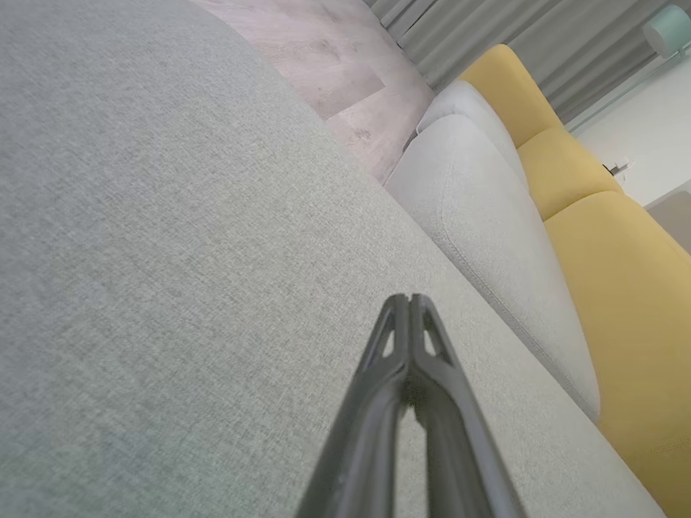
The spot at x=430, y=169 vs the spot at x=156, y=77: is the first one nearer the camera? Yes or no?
no
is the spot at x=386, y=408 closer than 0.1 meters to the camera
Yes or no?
yes
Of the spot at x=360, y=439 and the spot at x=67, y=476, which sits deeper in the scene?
The spot at x=67, y=476, I'd say.
